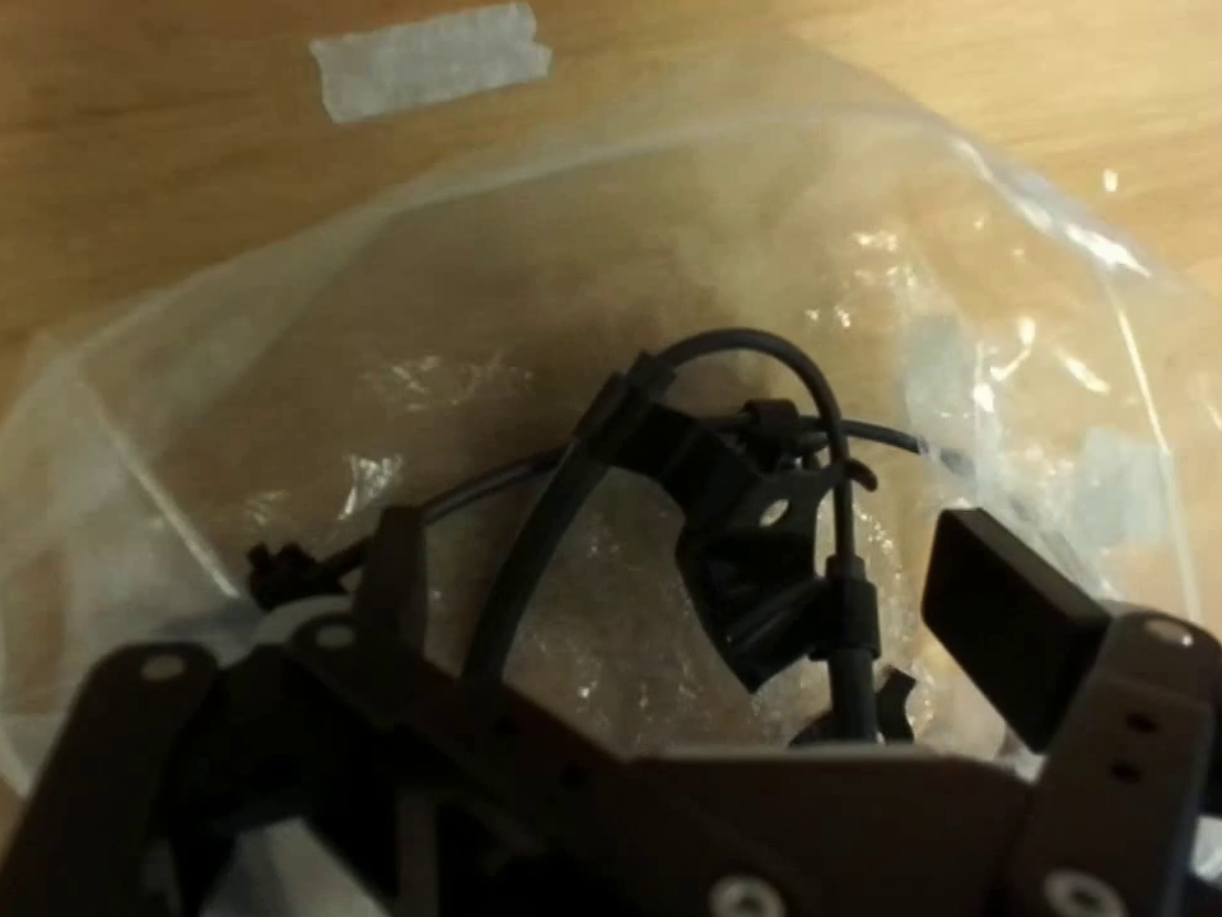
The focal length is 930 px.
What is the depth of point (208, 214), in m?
0.164
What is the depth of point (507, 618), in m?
0.190
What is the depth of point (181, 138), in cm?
16.0
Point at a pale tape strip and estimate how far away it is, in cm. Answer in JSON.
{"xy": [432, 63], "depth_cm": 17.4}
